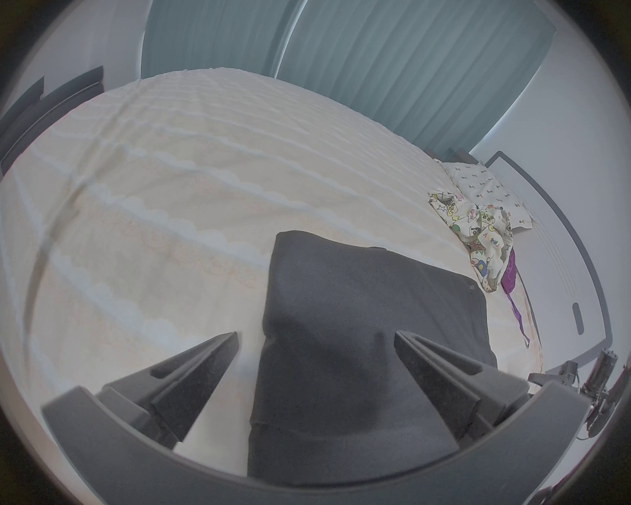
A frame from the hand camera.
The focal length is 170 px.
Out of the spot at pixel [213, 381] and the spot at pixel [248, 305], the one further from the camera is the spot at pixel [248, 305].
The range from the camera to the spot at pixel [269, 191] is 0.177 m.
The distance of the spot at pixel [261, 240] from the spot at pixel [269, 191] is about 0.066 m.
